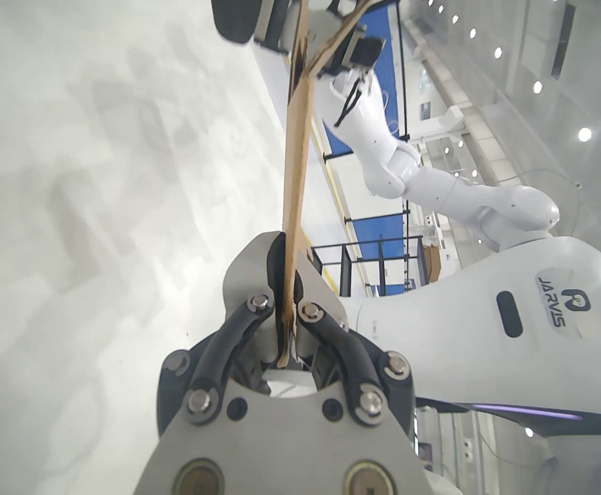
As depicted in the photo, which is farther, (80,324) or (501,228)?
(501,228)

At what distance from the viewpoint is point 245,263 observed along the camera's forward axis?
0.110m

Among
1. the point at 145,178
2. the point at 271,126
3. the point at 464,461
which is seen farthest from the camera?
the point at 464,461

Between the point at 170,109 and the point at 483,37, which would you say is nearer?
the point at 170,109

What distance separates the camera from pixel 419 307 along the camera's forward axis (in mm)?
438

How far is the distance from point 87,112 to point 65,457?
0.947 ft

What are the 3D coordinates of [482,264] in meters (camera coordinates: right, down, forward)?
(0.354, 0.024, 0.391)

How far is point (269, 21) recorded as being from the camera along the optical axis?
0.194 meters

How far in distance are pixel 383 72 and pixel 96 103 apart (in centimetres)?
294.7

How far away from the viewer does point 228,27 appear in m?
0.184

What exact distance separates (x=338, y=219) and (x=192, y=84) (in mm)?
3619

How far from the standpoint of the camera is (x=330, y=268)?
118.72 inches

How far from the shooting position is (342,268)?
2.106m

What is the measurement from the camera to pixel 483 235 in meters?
0.488

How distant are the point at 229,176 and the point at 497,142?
19.820 ft

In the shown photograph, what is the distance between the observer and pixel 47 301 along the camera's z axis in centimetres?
15.6

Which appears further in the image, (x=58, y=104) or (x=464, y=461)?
(x=464, y=461)

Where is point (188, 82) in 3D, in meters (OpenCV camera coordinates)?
(-0.140, -0.239, 0.306)

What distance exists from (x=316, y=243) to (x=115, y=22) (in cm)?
252.9

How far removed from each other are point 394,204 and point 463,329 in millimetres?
3641

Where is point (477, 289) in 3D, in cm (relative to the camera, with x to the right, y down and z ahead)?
(32.3, 6.5, 36.7)

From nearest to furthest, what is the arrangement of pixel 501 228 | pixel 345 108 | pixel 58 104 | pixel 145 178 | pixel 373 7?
pixel 58 104
pixel 145 178
pixel 345 108
pixel 501 228
pixel 373 7

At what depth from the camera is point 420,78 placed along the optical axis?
4.778m
